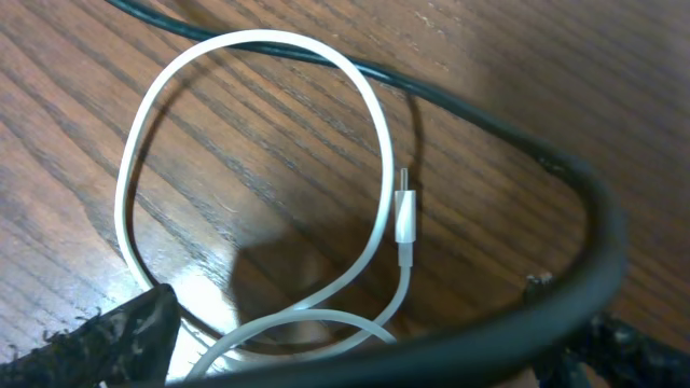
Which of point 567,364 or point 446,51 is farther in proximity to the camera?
point 446,51

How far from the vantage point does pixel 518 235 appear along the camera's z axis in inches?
4.73

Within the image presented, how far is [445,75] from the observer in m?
0.125

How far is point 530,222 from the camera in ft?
0.395

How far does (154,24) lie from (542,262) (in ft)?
0.535

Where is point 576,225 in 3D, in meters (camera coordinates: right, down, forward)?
(0.081, 0.012, 0.120)

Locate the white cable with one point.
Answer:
[404,220]

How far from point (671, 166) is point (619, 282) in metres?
0.045

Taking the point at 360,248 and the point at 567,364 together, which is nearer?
the point at 567,364

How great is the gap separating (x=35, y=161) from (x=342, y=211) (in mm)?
112

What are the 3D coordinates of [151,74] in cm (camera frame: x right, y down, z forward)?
(-6.9, -4.3, 12.7)

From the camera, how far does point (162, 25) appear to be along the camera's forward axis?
128mm

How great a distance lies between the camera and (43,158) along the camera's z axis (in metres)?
0.125

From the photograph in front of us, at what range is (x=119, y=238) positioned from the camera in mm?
121

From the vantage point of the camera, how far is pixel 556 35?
125mm

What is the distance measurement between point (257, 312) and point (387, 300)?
0.045 m

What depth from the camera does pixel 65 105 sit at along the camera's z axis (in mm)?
126
